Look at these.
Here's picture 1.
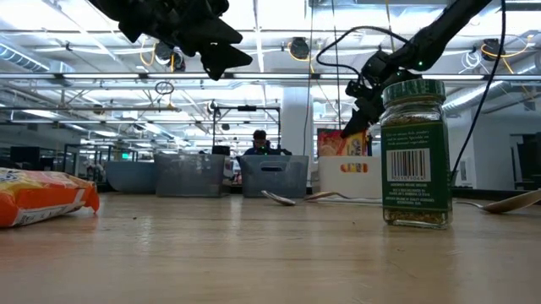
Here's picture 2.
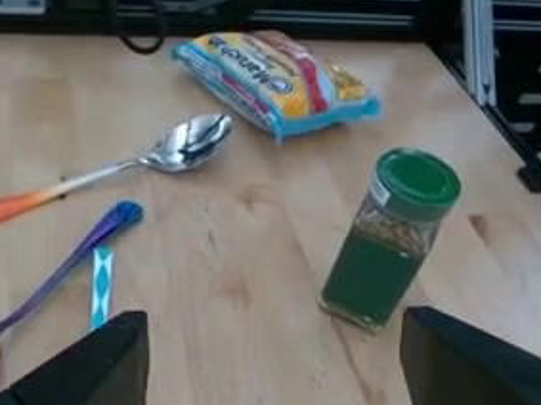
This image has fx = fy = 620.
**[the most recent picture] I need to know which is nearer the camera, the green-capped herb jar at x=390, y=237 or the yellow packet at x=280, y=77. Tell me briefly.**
That would be the green-capped herb jar.

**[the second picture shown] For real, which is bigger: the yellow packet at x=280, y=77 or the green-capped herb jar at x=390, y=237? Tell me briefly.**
the yellow packet

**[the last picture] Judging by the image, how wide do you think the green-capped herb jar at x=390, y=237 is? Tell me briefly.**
Looks like 4.2 cm.

